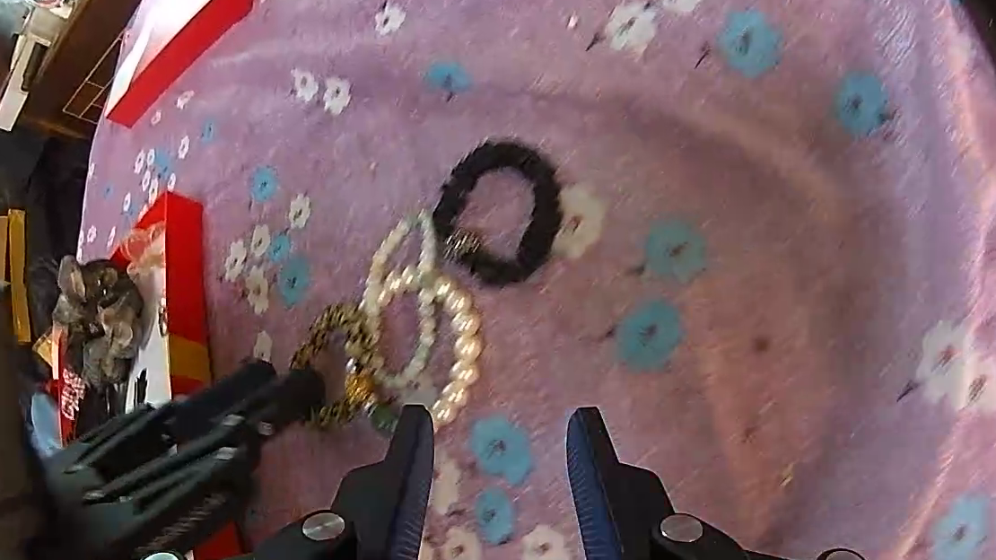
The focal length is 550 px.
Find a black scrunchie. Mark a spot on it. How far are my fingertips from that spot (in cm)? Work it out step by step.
Where the fingertips would meet: at (501, 432), depth ≈ 12.9 cm
Black scrunchie: at (493, 155), depth ≈ 22.3 cm
Forward = object depth - fingertip depth = 22.3 - 12.9 = 9.4 cm
Right of the fingertips ≈ -0.2 cm
Down from the fingertips ≈ -8.7 cm
Distance = sqrt(forward^2 + right^2 + down^2) = sqrt(9.4^2 + (-0.2)^2 + (-8.7)^2) = 12.8 cm
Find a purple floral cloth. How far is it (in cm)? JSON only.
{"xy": [882, 310], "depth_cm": 13.6}
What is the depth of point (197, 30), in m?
0.399
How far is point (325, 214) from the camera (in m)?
0.272
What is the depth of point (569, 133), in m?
0.207
